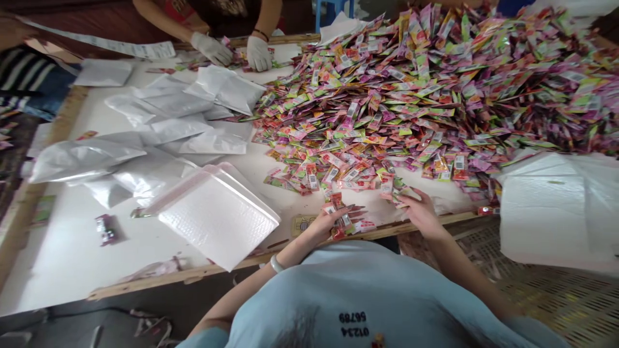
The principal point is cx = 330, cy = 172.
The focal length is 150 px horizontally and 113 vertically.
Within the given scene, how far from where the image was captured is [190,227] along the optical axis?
356 mm

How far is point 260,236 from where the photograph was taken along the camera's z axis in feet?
1.132

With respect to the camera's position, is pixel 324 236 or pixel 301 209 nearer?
pixel 324 236

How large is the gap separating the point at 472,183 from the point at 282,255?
0.589m

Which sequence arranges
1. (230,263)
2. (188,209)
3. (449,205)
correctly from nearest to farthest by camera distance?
1. (230,263)
2. (188,209)
3. (449,205)

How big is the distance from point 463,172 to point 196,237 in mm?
715

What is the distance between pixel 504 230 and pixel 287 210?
586 millimetres

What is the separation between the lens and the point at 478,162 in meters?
0.444

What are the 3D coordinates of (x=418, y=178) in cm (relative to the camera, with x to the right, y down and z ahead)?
(28.5, 2.4, 49.9)

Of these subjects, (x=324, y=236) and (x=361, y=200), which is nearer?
(x=324, y=236)

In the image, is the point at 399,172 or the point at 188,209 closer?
the point at 188,209

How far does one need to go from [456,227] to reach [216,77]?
1.073 metres

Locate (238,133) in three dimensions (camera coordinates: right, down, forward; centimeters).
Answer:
(-30.7, -17.6, 51.6)

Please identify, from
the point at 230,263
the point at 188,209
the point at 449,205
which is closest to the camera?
the point at 230,263

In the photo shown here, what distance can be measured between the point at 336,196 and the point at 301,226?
15.2cm

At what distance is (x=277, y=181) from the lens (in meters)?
0.469

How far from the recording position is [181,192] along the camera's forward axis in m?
0.383

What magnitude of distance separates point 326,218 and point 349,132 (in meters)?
0.320

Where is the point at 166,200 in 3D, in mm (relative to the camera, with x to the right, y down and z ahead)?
(-401, 91, 375)

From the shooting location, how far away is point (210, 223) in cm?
35.9

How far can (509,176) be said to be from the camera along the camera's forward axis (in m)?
0.400

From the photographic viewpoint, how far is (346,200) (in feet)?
1.534

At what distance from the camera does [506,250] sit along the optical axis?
15.84 inches
